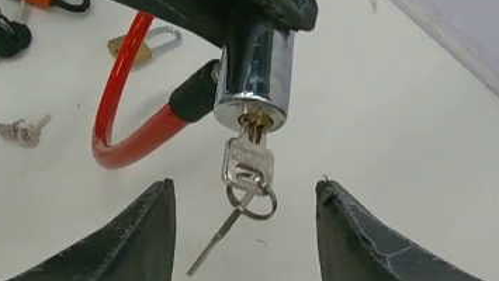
**Before I go further, how long is the chrome cylinder near column 257, row 56?**
33 mm

**Compared to 57 mm, is the chrome cylinder near column 257, row 56 wider? True or false?**
false

**Report the depth value at the chrome cylinder near column 257, row 56.**
181 mm

